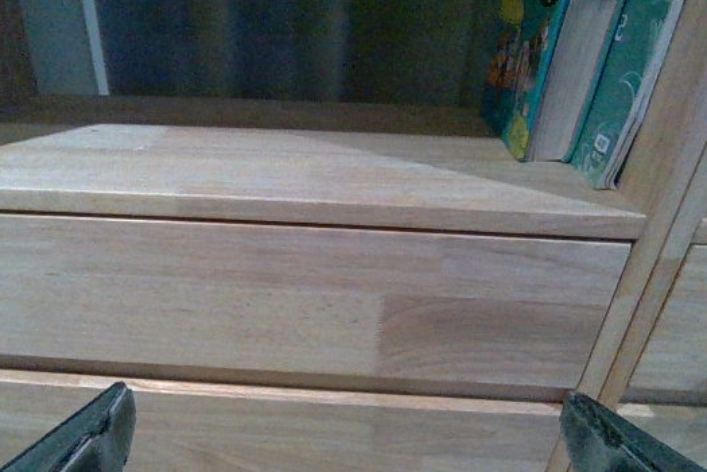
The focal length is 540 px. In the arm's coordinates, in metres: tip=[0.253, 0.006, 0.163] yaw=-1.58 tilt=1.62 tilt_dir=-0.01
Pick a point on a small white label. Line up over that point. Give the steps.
Small white label: at (605, 143)
Where the gripper would land: below the picture
Offset right in the picture ≈ 0.218 m
Offset up in the picture ≈ 0.317 m
Picture right, in the arm's axes = (cos(yaw), sin(yaw)) = (cos(-1.58), sin(-1.58)) = (-0.009, -1.000)
Picture up, in the arm's axes = (-sin(yaw), cos(yaw)) = (1.000, -0.009)
Move = offset right * picture right + offset up * picture up = 0.218 * (-0.009, -1.000) + 0.317 * (1.000, -0.009) = (0.315, -0.221) m
New position = tip + move = (0.253, 0.006) + (0.315, -0.221) = (0.568, -0.215) m
Distance to move = sqrt(0.315^2 + (-0.221)^2) = 0.385 m
Lined up before the move (within 0.02 m)? 0.385 >= 0.02, so no
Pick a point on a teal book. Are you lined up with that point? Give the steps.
Teal book: at (528, 58)
Where the gripper would land: below the picture
Offset right in the picture ≈ 0.183 m
Offset up in the picture ≈ 0.402 m
Picture right, in the arm's axes = (cos(yaw), sin(yaw)) = (cos(-1.58), sin(-1.58)) = (-0.009, -1.000)
Picture up, in the arm's axes = (-sin(yaw), cos(yaw)) = (1.000, -0.009)
Move = offset right * picture right + offset up * picture up = 0.183 * (-0.009, -1.000) + 0.402 * (1.000, -0.009) = (0.400, -0.187) m
New position = tip + move = (0.253, 0.006) + (0.400, -0.187) = (0.653, -0.181) m
Distance to move = sqrt(0.400^2 + (-0.187)^2) = 0.442 m
Lined up (within 0.02 m)? 0.442 >= 0.02, so no
